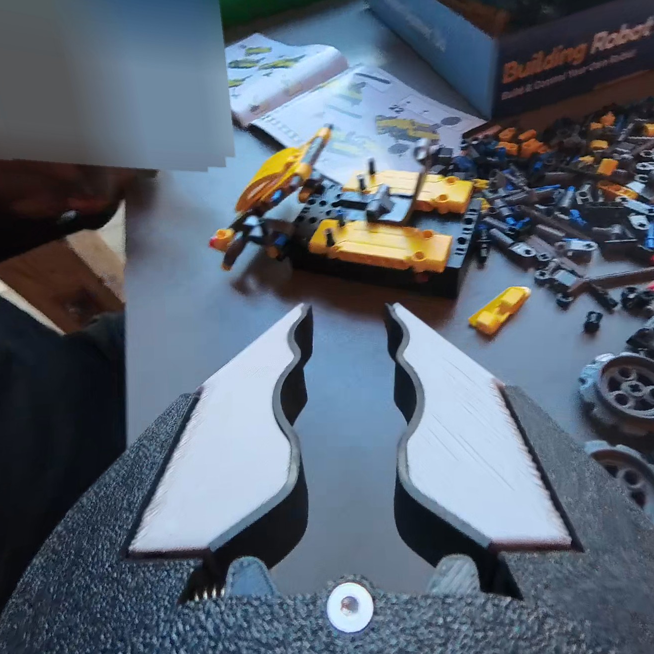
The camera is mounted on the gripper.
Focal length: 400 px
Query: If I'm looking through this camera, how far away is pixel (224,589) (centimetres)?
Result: It's roughly 6.4 cm from the lens.
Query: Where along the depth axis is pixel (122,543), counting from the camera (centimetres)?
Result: The depth is 6.3 cm.
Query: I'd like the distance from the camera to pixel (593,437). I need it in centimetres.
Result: Pixel (593,437) sits about 15.9 cm away.
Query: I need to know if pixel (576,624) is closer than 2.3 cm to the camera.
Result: No
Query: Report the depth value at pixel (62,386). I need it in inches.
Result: 11.1 in.
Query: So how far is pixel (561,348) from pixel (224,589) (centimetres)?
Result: They're about 18.4 cm apart.
